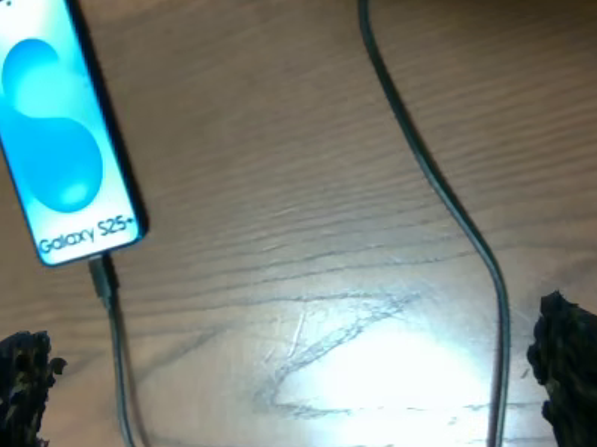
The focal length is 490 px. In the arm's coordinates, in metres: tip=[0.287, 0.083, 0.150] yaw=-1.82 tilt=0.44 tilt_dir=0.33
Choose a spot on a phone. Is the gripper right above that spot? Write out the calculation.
Phone: at (35, 62)
Going straight down, the gripper lands at: (352, 231)
Gap right in the image ≈ -0.179 m
Gap up in the image ≈ 0.093 m
Image right, in the arm's axes = (cos(yaw), sin(yaw)) = (cos(-1.82), sin(-1.82)) = (-0.247, -0.969)
Image up, in the arm's axes = (-sin(yaw), cos(yaw)) = (0.969, -0.247)
Move = gap right × image right + gap up × image up = -0.179 × (-0.247, -0.969) + 0.093 × (0.969, -0.247) = (0.134, 0.150) m
New position = tip + move = (0.287, 0.083) + (0.134, 0.150) = (0.421, 0.233) m
Length of the move = √(0.134² + 0.150²) = 0.201 m
Lined up (within 0.02 m)? 0.201 ≥ 0.02, so no
